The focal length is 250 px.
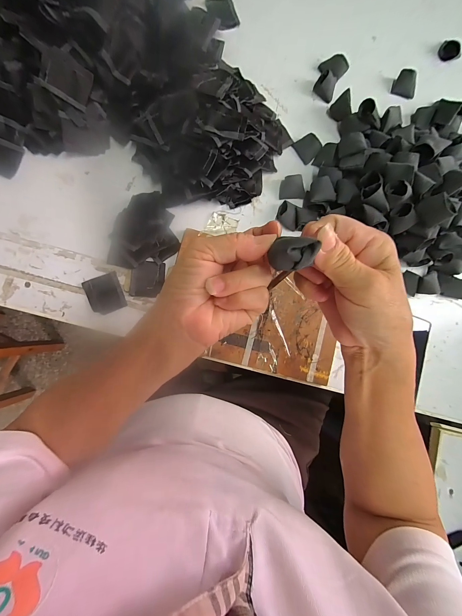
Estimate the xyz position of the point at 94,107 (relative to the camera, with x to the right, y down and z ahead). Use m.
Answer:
(-0.194, -0.285, 0.361)

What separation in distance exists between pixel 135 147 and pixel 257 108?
0.20m

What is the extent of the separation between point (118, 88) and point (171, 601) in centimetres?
55.1

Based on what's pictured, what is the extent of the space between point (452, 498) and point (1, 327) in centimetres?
146.8

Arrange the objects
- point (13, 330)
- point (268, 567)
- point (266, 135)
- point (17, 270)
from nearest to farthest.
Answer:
point (268, 567)
point (17, 270)
point (266, 135)
point (13, 330)

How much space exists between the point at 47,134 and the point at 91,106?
0.08m

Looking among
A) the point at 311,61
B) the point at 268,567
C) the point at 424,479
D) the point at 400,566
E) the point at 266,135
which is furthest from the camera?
the point at 311,61

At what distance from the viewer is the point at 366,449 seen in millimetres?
235

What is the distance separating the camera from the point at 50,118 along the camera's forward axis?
0.36m

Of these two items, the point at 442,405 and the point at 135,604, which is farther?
the point at 442,405

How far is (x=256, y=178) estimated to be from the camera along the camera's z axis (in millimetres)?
414

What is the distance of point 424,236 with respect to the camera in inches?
14.82

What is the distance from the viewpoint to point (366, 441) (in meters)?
0.23

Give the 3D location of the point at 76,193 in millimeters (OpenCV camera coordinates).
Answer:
(-231, -171, 378)

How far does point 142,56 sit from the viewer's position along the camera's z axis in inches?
14.31

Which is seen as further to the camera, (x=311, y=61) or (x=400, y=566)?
(x=311, y=61)

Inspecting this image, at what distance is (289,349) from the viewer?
38.9cm

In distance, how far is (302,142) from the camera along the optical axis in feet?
1.41

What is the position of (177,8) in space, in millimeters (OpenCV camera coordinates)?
(-80, -446, 379)

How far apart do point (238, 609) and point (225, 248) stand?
0.711 feet

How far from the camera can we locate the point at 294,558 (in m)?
0.18

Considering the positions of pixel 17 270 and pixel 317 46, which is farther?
pixel 317 46

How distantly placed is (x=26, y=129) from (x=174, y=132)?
21.8 cm
